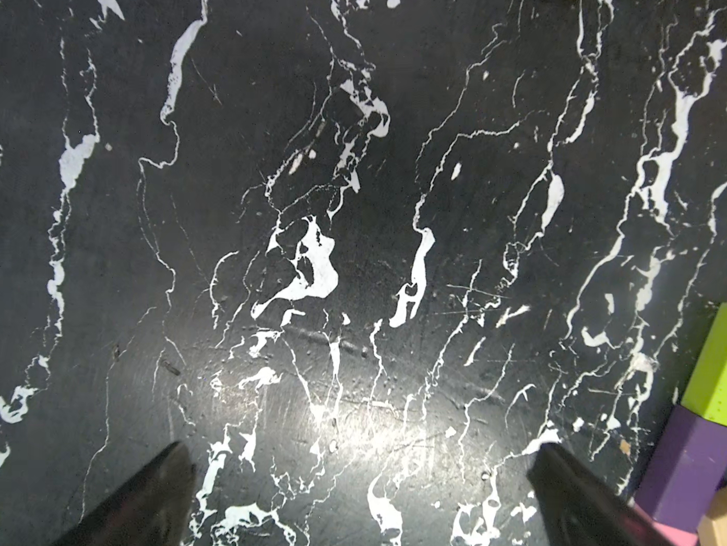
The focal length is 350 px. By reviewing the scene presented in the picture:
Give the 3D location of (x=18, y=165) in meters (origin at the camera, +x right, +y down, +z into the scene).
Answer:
(-0.168, -0.049, 0.172)

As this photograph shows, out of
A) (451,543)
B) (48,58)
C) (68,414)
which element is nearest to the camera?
(48,58)

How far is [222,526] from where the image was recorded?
0.203 meters

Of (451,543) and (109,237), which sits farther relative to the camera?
(451,543)

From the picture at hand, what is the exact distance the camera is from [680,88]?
179 millimetres

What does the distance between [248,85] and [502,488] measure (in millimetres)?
249

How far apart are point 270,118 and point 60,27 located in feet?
0.339

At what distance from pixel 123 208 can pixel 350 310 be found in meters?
0.124

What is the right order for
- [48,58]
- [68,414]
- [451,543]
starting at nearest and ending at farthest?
1. [48,58]
2. [68,414]
3. [451,543]

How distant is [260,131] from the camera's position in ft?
0.571

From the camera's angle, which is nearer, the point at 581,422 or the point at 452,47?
the point at 452,47

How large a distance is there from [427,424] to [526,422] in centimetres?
5.7

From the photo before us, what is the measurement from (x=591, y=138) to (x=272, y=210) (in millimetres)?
170

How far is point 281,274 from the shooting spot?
0.184 meters

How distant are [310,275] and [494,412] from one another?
127 millimetres

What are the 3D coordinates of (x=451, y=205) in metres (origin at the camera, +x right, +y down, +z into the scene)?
(0.046, -0.034, 0.182)

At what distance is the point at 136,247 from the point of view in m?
0.180

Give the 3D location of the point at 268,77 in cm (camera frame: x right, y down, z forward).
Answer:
(-4.6, -9.0, 17.1)

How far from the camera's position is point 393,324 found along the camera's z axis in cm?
19.0

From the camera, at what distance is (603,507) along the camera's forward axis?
70 millimetres

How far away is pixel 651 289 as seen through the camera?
0.193 m

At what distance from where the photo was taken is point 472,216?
0.603ft

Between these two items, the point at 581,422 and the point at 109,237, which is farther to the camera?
the point at 581,422
